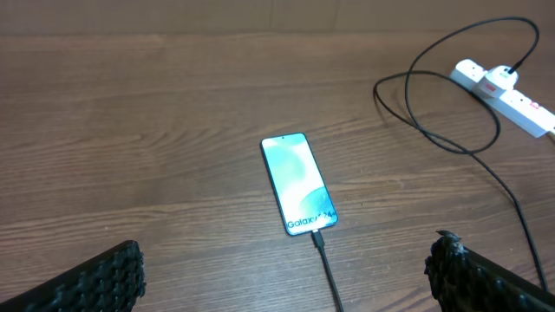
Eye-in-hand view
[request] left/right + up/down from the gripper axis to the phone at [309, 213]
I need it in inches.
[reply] right 1.7, down 6.7
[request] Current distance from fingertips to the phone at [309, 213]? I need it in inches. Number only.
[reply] 11.9
